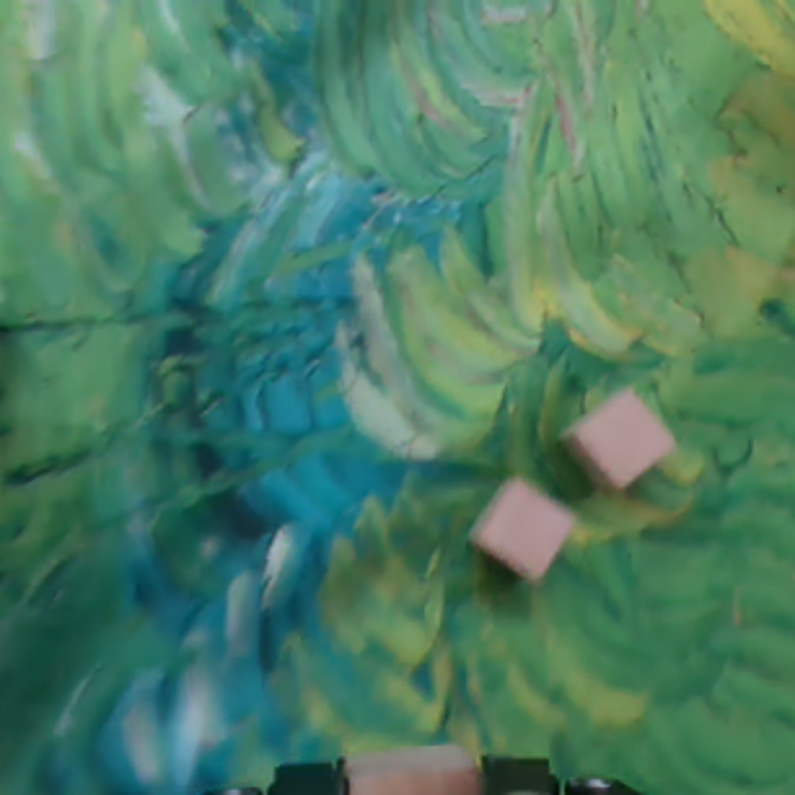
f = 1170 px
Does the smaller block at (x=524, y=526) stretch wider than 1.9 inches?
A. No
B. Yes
A.
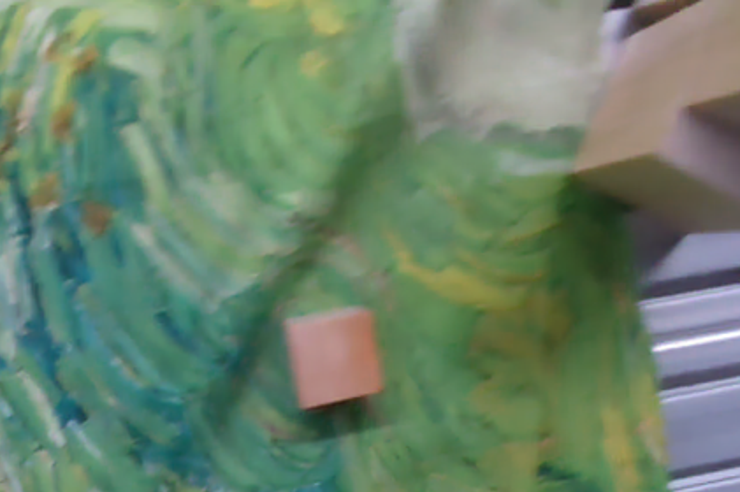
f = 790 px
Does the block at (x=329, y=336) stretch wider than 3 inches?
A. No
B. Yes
A.
